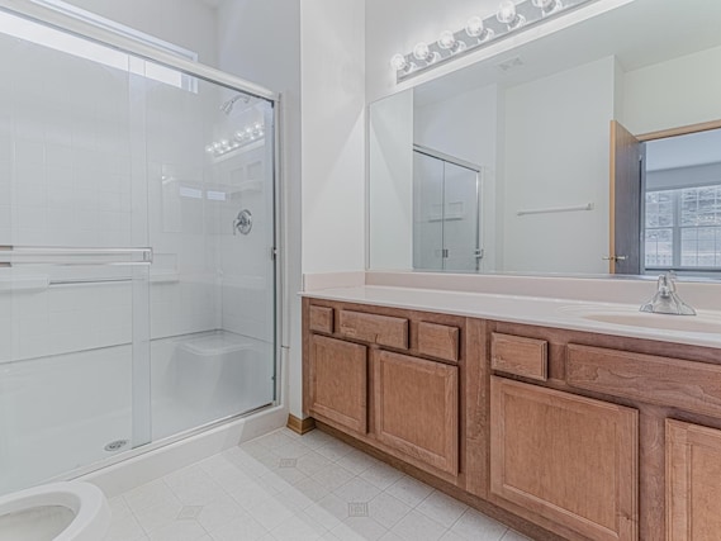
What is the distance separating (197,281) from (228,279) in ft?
0.61

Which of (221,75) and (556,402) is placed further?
(221,75)

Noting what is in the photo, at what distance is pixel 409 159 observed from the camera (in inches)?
91.2

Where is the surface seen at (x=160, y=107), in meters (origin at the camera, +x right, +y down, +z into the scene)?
(-1.09, -0.89, 2.06)

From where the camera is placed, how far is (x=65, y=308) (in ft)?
6.64

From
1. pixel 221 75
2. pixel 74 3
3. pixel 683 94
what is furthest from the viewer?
pixel 74 3

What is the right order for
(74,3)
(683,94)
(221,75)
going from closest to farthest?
(683,94), (221,75), (74,3)

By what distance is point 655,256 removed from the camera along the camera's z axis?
4.82 ft

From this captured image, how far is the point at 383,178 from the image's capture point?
242cm

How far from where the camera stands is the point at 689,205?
4.54ft

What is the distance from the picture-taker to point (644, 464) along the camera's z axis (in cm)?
103

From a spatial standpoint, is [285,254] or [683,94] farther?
[285,254]

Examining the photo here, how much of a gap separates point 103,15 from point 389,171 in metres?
2.12

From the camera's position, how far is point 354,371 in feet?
5.92

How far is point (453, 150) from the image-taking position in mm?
2102

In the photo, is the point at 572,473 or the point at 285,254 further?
the point at 285,254

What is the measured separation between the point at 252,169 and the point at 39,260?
116cm

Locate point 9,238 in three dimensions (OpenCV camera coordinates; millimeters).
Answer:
(-1809, -163, 1931)

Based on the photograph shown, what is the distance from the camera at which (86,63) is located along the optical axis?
193cm

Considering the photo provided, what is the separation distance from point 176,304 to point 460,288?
1.64 m

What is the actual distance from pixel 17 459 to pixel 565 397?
7.18 ft

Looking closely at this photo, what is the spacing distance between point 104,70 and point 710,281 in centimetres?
278

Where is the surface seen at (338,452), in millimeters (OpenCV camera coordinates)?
(-110, 923, 1921)
